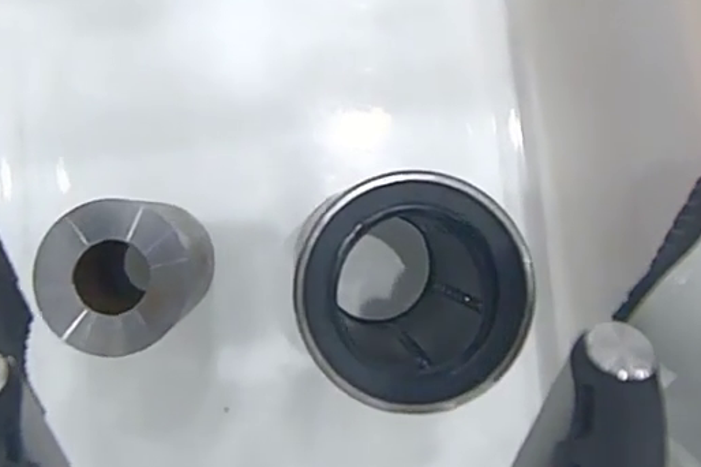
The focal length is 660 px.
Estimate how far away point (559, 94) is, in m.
0.195
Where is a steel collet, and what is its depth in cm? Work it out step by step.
Pixel: (120, 281)
Endpoints: (65, 216), (175, 326)
Span in the image = √((175 − 65)² + (326 − 216)²) = 156 px
Real span ≈ 3.6 cm
Depth = focal length × real span / span in the image = 660 × 3.6 / 156 = 15.2 cm
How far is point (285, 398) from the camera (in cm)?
20.5
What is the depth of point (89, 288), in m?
0.155
